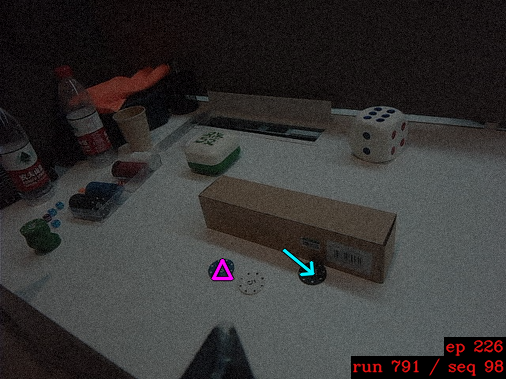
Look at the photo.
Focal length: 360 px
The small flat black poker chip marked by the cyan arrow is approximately 3.8 cm in width.
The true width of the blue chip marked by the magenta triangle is 3.9 cm.
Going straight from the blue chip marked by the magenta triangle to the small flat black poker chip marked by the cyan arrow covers 13.0 cm.
